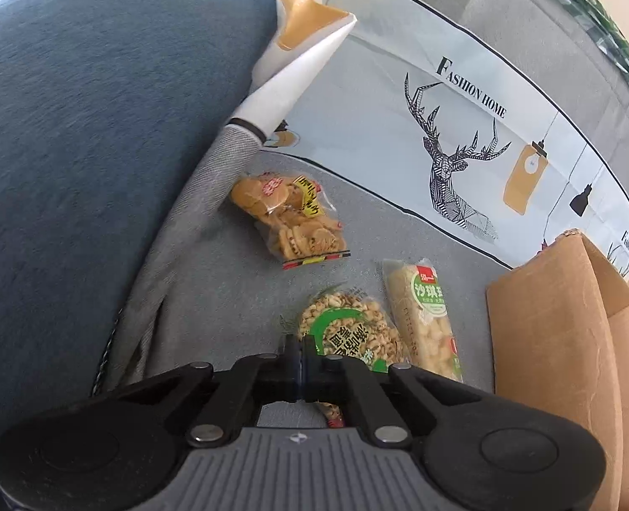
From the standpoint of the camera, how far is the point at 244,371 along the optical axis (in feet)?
0.289

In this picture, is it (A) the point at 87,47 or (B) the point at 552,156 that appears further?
(B) the point at 552,156

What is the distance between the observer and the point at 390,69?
34.9cm

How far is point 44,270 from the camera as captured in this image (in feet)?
0.213

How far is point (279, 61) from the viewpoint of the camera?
7.50 inches

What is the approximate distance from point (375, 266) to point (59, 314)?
0.238 m

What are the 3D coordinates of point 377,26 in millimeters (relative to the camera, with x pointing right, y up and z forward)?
(84, 294, 317)

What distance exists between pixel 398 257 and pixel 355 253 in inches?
1.84

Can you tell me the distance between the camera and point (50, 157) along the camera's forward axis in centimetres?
6.5

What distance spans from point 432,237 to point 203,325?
0.819ft

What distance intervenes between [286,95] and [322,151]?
15.6 cm

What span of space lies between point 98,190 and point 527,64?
0.526 metres

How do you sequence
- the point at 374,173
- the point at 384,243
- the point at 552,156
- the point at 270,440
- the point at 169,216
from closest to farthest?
1. the point at 270,440
2. the point at 169,216
3. the point at 384,243
4. the point at 374,173
5. the point at 552,156

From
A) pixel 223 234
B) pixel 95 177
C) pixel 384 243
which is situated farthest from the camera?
pixel 384 243

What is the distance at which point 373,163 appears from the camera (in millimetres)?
347

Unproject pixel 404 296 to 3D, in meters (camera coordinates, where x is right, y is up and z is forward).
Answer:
(0.072, -0.032, 0.241)

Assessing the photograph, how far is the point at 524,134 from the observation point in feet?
1.253

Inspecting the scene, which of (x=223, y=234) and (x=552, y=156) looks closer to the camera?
(x=223, y=234)

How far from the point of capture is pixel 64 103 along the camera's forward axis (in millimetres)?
68

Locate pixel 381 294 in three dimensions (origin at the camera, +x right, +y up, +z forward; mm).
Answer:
(56, -32, 256)

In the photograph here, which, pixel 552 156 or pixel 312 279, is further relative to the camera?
pixel 552 156

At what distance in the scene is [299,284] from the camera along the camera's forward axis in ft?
0.766

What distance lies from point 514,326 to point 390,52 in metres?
0.355
